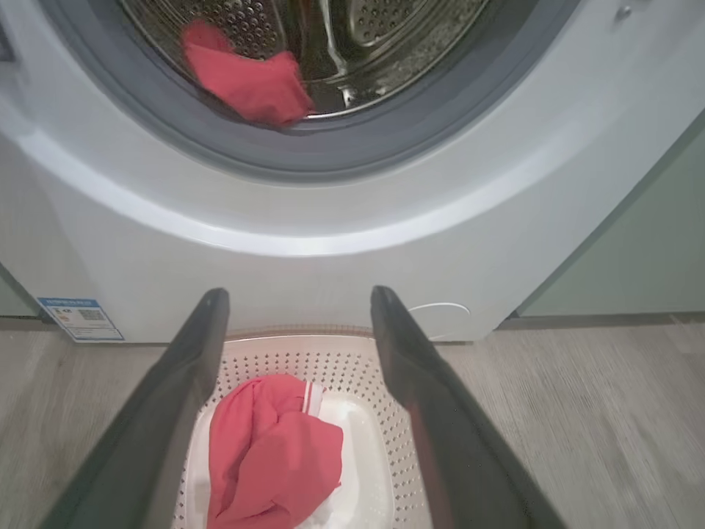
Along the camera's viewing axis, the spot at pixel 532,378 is 0.618 metres out.
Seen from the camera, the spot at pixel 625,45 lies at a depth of 0.271 metres.
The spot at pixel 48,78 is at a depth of 0.229 metres.
